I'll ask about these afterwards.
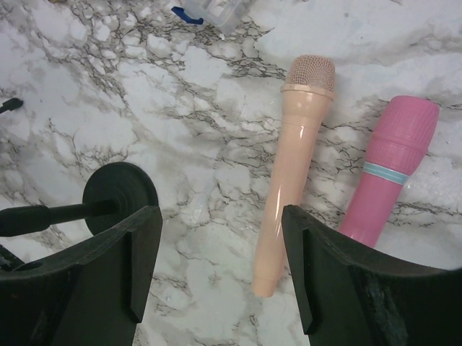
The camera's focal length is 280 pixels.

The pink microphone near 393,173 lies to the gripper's right.
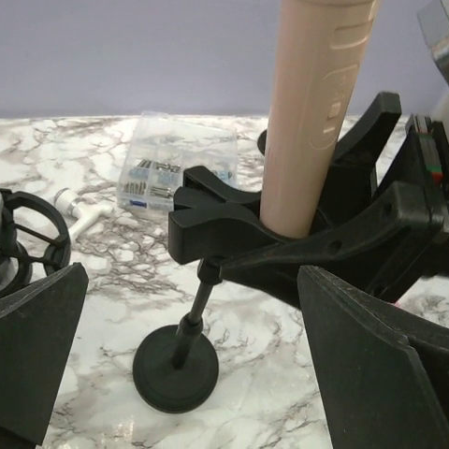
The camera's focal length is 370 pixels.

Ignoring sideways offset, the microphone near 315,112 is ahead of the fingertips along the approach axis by 62 mm.
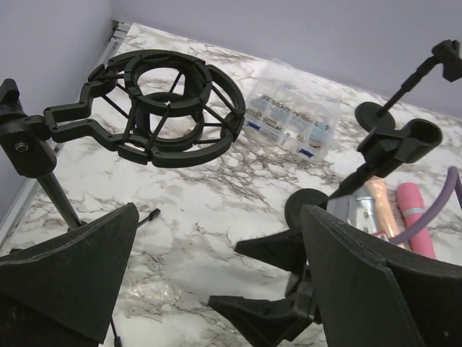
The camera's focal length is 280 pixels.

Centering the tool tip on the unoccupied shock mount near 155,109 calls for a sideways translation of 36 mm left.
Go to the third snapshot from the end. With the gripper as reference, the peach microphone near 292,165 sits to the right.
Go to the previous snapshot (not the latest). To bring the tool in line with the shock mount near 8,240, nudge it left.
